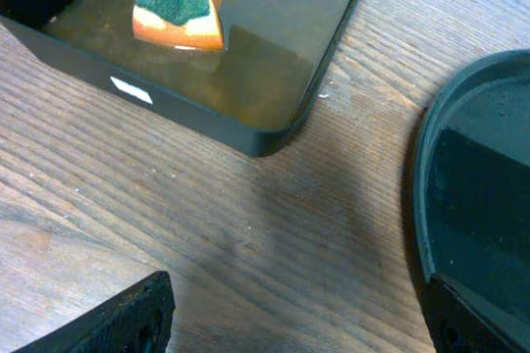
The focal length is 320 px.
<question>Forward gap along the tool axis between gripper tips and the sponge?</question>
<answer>Approx. 15.5 centimetres</answer>
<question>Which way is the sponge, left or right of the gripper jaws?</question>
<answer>Left</answer>
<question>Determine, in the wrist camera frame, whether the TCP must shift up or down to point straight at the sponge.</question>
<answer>Up</answer>
